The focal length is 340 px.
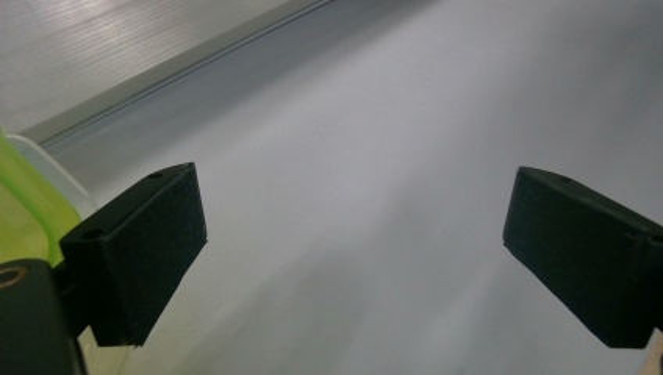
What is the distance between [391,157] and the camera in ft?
0.574

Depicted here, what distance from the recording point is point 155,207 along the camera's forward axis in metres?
0.078

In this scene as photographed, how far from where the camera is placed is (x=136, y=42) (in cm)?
19.3

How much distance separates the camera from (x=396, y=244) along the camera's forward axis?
150 millimetres

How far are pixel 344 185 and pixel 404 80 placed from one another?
0.084 meters

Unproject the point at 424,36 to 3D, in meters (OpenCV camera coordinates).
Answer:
(0.063, -0.102, 0.228)

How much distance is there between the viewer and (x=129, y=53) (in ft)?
0.617

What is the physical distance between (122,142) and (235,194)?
69mm

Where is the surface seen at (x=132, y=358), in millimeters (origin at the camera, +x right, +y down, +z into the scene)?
(-72, 62, 122)

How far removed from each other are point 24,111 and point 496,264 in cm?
23.2

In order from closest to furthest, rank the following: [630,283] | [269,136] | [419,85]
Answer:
1. [630,283]
2. [269,136]
3. [419,85]

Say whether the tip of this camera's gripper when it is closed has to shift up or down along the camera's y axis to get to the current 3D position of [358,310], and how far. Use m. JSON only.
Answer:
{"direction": "down", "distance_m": 0.047}

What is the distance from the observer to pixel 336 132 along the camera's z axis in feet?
0.599

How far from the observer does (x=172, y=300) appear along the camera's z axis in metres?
0.134

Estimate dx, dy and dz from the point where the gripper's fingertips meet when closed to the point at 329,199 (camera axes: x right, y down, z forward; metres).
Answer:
(-0.011, 0.003, 0.049)

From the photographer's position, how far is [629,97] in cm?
20.3

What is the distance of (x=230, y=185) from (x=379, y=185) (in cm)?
7.2

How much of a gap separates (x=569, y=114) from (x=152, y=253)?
0.222 meters

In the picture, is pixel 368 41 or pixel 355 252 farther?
pixel 368 41

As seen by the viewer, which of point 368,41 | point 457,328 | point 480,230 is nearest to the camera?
point 457,328

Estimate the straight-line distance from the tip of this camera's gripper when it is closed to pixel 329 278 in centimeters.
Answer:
4.7

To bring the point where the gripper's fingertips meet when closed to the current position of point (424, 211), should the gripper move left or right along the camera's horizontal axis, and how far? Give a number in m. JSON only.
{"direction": "right", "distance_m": 0.034}

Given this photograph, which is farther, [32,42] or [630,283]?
[32,42]

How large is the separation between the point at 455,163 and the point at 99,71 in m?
0.195

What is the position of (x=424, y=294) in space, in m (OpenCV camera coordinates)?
(0.038, 0.044, 0.138)

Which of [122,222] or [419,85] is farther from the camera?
[419,85]

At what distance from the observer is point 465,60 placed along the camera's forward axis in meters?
0.216
